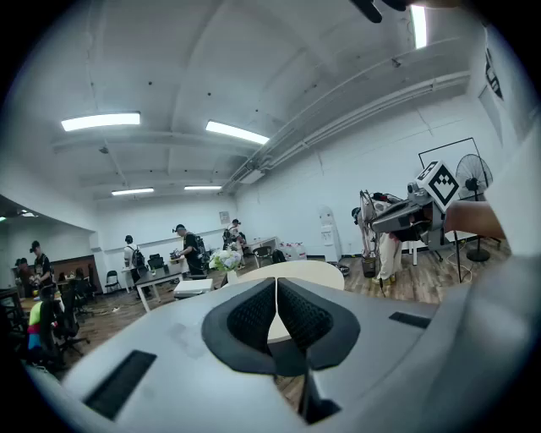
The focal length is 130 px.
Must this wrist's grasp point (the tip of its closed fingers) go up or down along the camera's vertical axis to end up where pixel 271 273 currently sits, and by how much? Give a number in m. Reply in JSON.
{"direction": "down", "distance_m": 0.488}

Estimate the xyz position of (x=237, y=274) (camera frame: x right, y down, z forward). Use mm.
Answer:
(-976, 1648, 3341)

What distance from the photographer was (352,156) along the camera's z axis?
2.288 metres

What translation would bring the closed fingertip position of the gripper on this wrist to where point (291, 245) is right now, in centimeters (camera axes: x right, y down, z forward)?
(50.0, 75.8, 329.8)

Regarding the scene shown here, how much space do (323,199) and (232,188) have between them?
13.238ft

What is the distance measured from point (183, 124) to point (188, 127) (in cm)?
12.6

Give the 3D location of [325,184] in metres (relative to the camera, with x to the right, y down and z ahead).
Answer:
(1.243, -0.732, 2.806)

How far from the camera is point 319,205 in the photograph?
2.979m

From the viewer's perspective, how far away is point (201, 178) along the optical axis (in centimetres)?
383.9

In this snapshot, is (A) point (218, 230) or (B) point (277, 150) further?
(A) point (218, 230)

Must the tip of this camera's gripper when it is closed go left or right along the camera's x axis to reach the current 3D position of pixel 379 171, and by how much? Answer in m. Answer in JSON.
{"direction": "right", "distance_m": 2.042}

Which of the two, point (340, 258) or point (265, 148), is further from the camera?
point (265, 148)

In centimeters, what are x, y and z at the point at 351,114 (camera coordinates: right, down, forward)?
(140.2, -181.4, 170.0)

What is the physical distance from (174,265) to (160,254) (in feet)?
7.782

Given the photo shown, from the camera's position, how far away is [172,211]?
3.962 m

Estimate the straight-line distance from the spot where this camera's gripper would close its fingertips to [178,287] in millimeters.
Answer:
1657

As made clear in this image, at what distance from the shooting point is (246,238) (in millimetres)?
5608

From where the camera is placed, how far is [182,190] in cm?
401.3

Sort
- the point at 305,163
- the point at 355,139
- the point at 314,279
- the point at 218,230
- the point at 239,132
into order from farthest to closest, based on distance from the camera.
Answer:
the point at 218,230, the point at 305,163, the point at 355,139, the point at 239,132, the point at 314,279

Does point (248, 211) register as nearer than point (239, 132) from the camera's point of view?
No

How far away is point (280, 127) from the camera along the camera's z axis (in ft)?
9.560

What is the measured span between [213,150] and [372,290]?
14.268 ft

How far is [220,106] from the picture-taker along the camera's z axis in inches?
73.49

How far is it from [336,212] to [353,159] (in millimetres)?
1222

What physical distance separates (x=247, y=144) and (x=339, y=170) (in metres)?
2.398

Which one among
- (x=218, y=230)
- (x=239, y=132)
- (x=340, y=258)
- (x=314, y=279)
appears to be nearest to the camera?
(x=314, y=279)

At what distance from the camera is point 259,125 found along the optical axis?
269.4 cm
